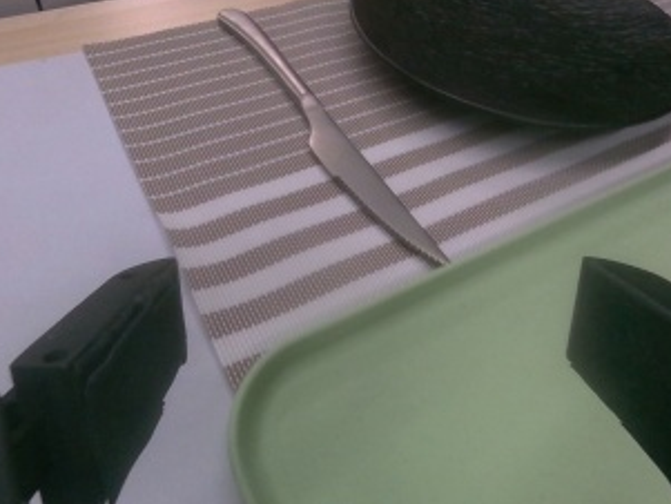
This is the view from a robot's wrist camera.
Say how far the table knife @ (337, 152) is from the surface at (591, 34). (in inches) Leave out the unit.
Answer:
8.0
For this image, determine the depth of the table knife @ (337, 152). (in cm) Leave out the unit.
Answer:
24.2
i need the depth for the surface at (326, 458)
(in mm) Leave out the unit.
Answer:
156
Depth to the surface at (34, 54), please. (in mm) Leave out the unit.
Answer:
313
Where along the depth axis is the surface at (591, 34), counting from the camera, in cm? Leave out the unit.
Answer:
31.4
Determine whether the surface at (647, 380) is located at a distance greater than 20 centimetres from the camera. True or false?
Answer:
False
